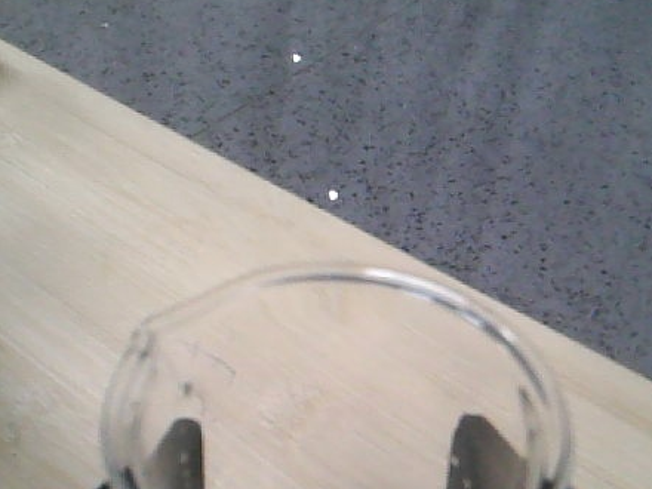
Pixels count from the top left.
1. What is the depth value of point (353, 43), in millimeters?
369 millimetres
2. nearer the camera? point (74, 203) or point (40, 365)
point (40, 365)
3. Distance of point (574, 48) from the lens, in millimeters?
383 millimetres
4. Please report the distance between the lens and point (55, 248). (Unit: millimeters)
218 millimetres
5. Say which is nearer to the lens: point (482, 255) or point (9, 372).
point (9, 372)
